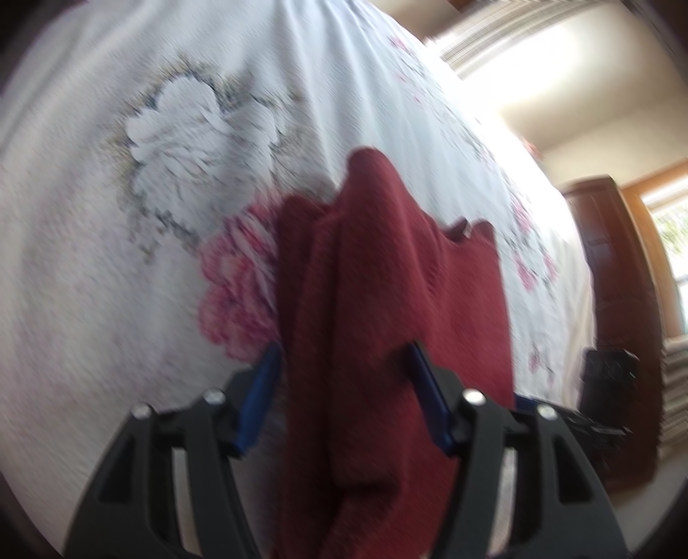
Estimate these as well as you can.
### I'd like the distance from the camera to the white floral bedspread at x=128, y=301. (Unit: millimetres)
94mm

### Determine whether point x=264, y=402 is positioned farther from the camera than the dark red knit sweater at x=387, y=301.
No

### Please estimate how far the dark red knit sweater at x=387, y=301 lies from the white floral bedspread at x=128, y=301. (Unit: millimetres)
124mm

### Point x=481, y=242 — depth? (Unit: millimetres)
275mm

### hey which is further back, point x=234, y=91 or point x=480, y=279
Point x=480, y=279

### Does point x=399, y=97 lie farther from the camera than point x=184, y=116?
Yes

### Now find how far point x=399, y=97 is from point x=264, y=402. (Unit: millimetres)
502mm

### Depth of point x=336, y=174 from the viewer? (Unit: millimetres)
221mm

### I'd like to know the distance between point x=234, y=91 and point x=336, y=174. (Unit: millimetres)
127mm

